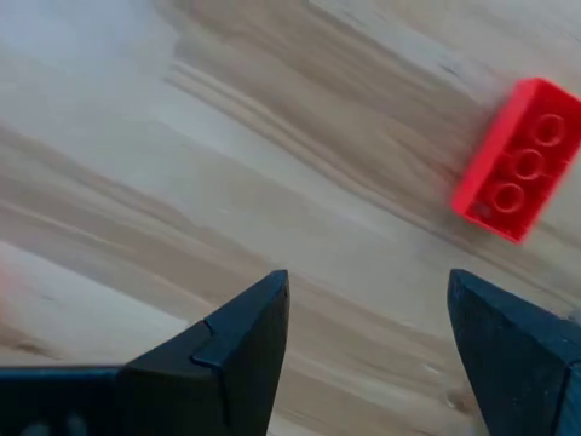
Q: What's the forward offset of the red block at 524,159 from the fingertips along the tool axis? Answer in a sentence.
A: In the gripper's forward direction, the gap from the tips to the red block at 524,159 measures 2.8 in.
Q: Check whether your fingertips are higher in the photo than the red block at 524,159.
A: No.
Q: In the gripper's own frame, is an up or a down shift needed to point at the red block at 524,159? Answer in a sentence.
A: For pointing at the red block at 524,159, the required vertical shift in the gripper's own frame is up.
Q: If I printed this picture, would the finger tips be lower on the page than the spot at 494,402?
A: No.
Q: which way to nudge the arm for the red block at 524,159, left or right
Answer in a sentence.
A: To grasp the red block at 524,159, the jaws have to slide right.
